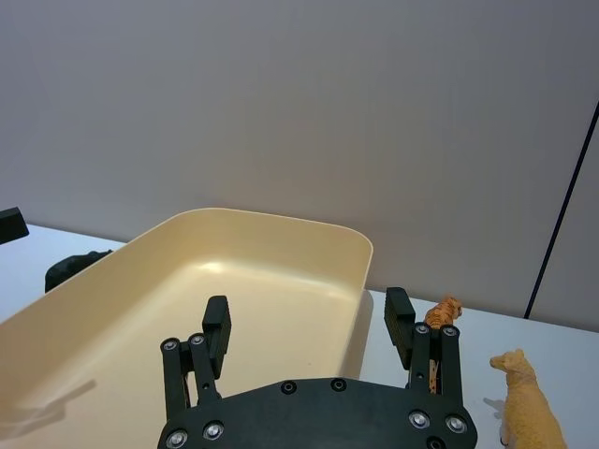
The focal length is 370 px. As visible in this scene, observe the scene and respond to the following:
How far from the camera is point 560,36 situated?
1.040 feet

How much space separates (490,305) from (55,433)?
0.450 metres

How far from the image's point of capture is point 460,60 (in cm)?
34.5

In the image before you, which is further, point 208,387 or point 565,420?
point 565,420

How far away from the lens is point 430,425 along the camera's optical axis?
101 mm

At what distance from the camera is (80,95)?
1.554 feet

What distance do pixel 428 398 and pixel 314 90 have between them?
0.346 metres

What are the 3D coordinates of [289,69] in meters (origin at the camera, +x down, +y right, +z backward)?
(-0.165, -0.013, -0.390)

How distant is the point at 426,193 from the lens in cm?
40.4

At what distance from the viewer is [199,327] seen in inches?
15.53

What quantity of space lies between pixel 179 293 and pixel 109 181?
20.5cm

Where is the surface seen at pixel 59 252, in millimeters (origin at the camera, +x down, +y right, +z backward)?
(40, -348, -524)

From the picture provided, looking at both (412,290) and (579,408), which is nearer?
(579,408)

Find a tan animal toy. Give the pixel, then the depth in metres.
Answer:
(526,407), 0.242 metres

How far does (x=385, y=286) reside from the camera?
465mm

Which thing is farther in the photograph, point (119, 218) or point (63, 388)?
point (119, 218)

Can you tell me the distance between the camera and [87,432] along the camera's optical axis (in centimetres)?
28.9

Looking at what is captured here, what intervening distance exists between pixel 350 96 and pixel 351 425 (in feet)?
1.126
